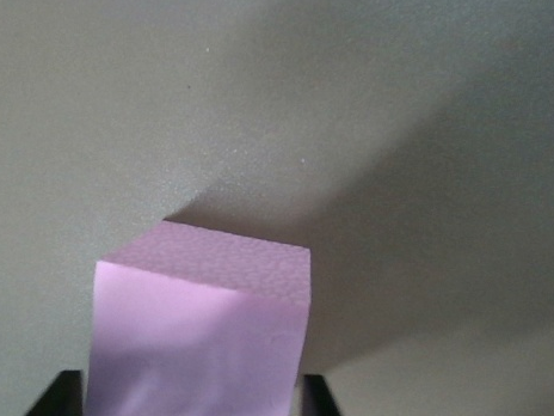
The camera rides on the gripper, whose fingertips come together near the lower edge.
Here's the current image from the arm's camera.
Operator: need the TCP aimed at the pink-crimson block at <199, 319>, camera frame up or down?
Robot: up
